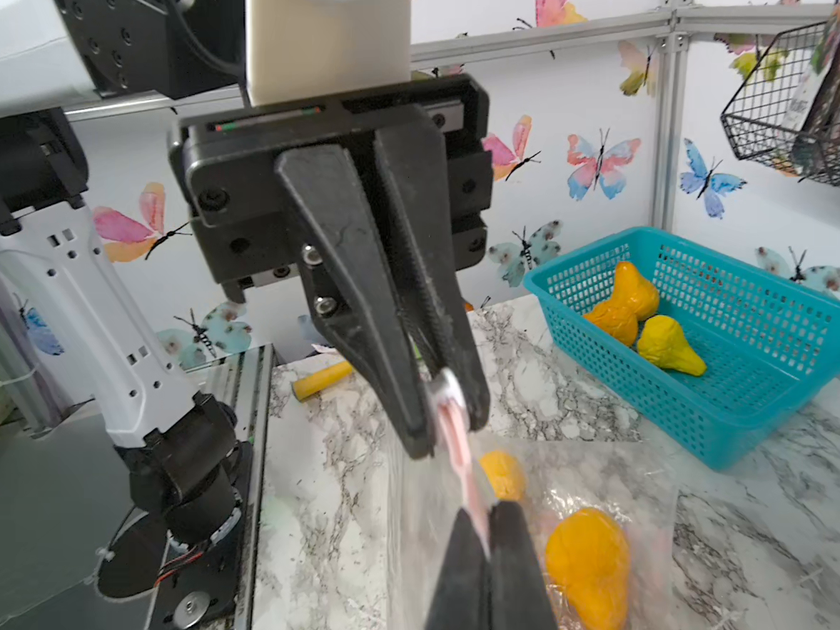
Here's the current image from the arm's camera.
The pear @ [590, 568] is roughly 6.2 centimeters across.
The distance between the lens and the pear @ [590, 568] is 37.6 centimeters.
